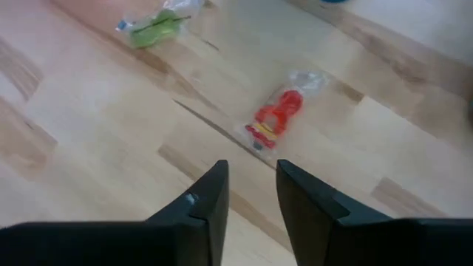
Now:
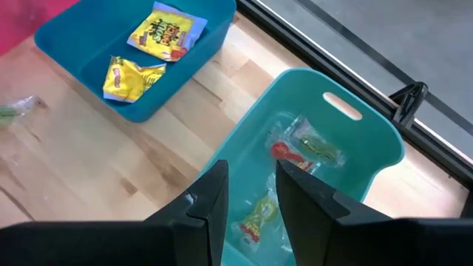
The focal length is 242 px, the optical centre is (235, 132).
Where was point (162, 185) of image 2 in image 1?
[399, 83]
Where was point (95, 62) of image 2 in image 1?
out of view
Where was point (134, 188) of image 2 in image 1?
[358, 94]
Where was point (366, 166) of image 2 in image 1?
out of view
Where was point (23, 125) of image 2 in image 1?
[192, 33]
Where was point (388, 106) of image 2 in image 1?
out of view
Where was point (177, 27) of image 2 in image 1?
out of view
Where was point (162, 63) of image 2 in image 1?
out of view
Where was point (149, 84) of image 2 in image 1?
out of view
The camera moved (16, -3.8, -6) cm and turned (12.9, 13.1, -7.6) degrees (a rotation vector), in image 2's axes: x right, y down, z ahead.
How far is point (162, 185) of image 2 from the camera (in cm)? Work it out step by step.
In image 1: (399, 83)
Lens distortion: small
Corrected for the turn = (399, 83) rotated by (-12.9, -13.1, 7.6) degrees = (328, 157)
Disparity in x = 328 − 162 = 166 px
Pixels from centre = 328 − 235 = 93 px
Depth = (focal length × move right − pixels from centre × move ahead) / disparity = (242 × 16 − 93 × (-6)) / 166 = (3872 − (-558)) / 166 = 4430 / 166 = 26.7 cm
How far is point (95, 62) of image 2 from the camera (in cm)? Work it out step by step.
In image 1: out of view, so can't triangulate
Depth by eye ≈ 30.0 cm
